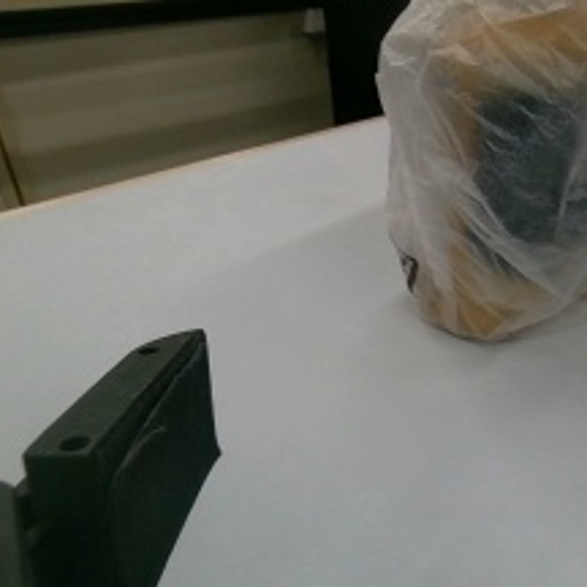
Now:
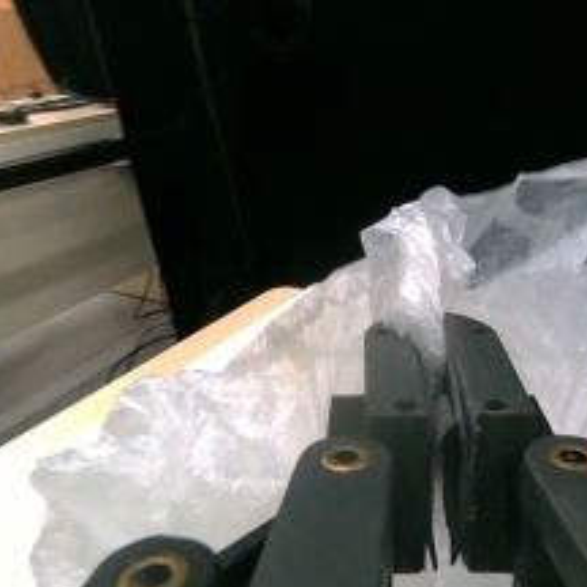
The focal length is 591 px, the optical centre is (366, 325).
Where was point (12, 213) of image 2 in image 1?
[215, 62]
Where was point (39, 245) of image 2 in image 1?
[233, 97]
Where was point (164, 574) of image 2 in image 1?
on the gripper
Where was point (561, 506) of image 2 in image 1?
on the gripper
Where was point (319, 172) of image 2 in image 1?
hidden
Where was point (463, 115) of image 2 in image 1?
out of view
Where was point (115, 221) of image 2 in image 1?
[301, 87]
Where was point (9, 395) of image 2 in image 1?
hidden
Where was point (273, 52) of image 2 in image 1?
out of view
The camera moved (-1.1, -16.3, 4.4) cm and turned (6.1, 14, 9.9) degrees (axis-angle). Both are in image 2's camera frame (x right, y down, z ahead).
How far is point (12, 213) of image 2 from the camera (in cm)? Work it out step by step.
Match in image 1: (215, 62)
Lens distortion: small
Corrected for the turn = (215, 62) rotated by (-6.1, -14, -9.9) degrees = (15, 155)
Shift in y = 155 - 213 = -58 px
Pixels from centre = 155 - 325 = -170 px
Depth = (focal length * move down - pixels from centre * move ahead) / shift = (591 * (-16.3) - (-170) * 4.4) / (-58) = (-9633.3 - (-748)) / (-58) = -8885.3 / (-58) = 153.2 cm
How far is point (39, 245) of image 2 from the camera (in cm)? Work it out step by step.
Match in image 1: (233, 97)
Lens distortion: small
Corrected for the turn = (233, 97) rotated by (-6.1, -14, -9.9) degrees = (41, 189)
Shift in y = 189 - 245 = -56 px
Pixels from centre = 189 - 325 = -136 px
Depth = (focal length * move down - pixels from centre * move ahead) / shift = (591 * (-16.3) - (-136) * 4.4) / (-56) = (-9633.3 - (-598.4)) / (-56) = -9034.9 / (-56) = 161.3 cm
